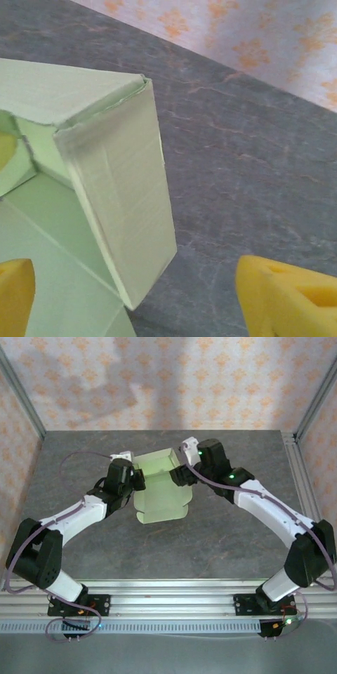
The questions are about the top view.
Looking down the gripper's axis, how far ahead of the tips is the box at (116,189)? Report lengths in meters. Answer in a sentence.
The fingertips would draw level with the box at (116,189) after a forward move of 0.016 meters.
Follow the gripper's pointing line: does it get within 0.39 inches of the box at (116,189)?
No
